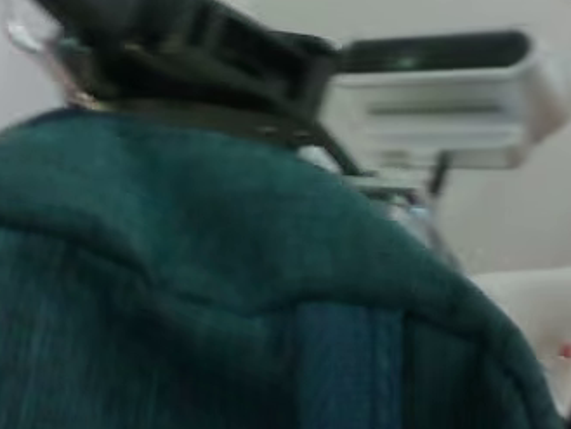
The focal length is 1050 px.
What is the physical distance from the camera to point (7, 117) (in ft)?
3.22

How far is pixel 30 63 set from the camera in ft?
3.23

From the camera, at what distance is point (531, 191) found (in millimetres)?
1620

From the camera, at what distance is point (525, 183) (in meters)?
1.62

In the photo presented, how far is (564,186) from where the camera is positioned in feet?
5.32
